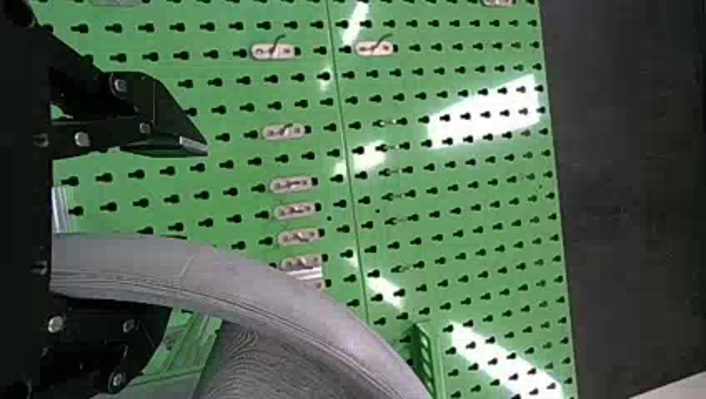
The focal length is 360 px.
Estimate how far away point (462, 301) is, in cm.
78.2
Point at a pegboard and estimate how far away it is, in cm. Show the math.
Position in the image: (422, 150)
Edge pixels: (67, 199), (556, 199)
Size in the image = 556 - 67 = 489 px
True size: about 98.2 cm
Depth = focal length * true size / size in the image = 360 * 98.2 / 489 = 72.3 cm
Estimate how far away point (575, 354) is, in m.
0.951
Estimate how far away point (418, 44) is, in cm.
74.9
